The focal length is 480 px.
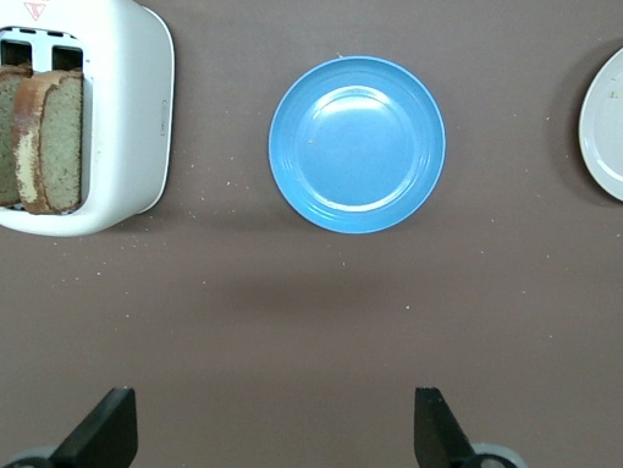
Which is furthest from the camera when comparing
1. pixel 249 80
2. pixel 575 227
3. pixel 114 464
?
pixel 575 227

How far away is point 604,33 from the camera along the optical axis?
1.721ft

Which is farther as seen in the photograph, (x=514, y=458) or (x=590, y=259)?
(x=514, y=458)

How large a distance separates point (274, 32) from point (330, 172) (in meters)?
0.170

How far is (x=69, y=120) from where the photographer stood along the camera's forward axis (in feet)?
1.196

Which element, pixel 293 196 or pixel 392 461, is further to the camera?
pixel 392 461

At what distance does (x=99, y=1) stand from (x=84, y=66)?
0.052 meters

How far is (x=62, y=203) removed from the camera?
1.211ft

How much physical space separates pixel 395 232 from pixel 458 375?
21.2 cm

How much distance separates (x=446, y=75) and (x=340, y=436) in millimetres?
480

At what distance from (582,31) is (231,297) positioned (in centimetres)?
51.3

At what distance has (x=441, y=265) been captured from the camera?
23.14 inches

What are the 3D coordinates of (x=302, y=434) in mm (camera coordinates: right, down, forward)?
(-12, 268, 641)

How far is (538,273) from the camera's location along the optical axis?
1.941ft

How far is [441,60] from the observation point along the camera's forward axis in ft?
1.738

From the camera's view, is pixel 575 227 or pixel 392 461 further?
pixel 392 461

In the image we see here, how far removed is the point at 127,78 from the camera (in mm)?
393

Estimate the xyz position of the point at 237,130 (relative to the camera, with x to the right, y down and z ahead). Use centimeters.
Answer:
(-8.6, -12.1, 54.5)

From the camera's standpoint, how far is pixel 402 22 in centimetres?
52.0

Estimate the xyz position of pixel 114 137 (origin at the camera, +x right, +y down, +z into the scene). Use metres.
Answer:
(-0.166, -0.081, 0.392)

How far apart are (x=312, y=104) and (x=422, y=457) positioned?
44.4cm

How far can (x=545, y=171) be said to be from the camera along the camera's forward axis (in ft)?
1.840

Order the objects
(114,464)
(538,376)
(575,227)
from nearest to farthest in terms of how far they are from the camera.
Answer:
(114,464), (575,227), (538,376)
